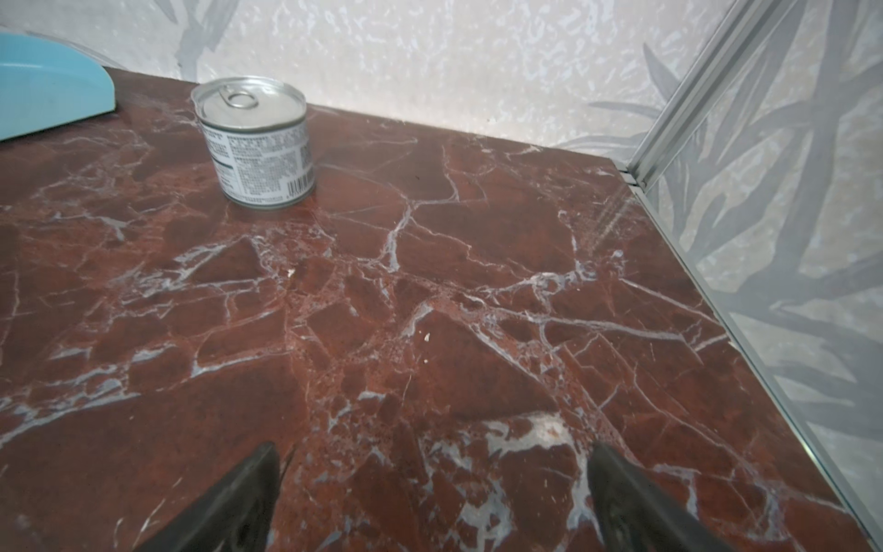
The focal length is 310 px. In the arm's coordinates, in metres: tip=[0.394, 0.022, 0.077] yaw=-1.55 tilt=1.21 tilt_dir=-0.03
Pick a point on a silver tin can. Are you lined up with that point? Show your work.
Silver tin can: at (257, 147)
Going straight down, the gripper lands at: (412, 499)
Offset right in the image ≈ -0.121 m
Offset up in the image ≈ 0.177 m
Image right, in the arm's axes = (cos(yaw), sin(yaw)) = (cos(-1.55), sin(-1.55)) = (0.021, -1.000)
Image up, in the arm's axes = (-sin(yaw), cos(yaw)) = (1.000, 0.021)
Move = offset right × image right + offset up × image up = -0.121 × (0.021, -1.000) + 0.177 × (1.000, 0.021) = (0.174, 0.125) m
Target = tip + move = (0.394, 0.022) + (0.174, 0.125) = (0.568, 0.147) m
Distance to move = √(0.174² + 0.125²) = 0.214 m
Lined up (within 0.02 m)? 0.214 ≥ 0.02, so no
